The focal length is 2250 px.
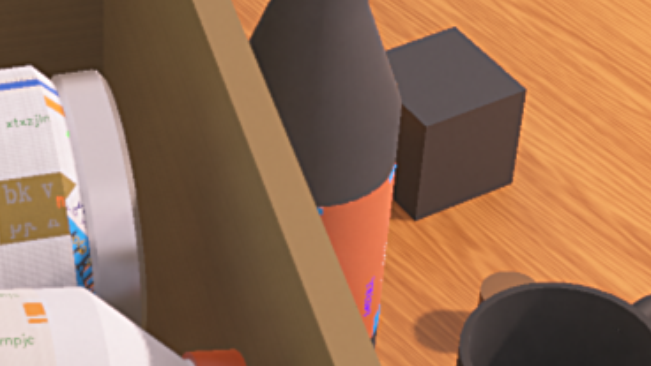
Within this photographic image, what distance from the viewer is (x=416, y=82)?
921mm

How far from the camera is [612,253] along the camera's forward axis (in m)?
0.92

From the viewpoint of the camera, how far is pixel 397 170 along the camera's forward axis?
3.053 ft

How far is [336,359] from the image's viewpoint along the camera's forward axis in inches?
21.66

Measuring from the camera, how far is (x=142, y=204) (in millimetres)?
796

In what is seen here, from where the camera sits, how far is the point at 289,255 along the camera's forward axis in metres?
0.58

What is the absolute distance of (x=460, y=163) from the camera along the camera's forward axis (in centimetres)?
92.6
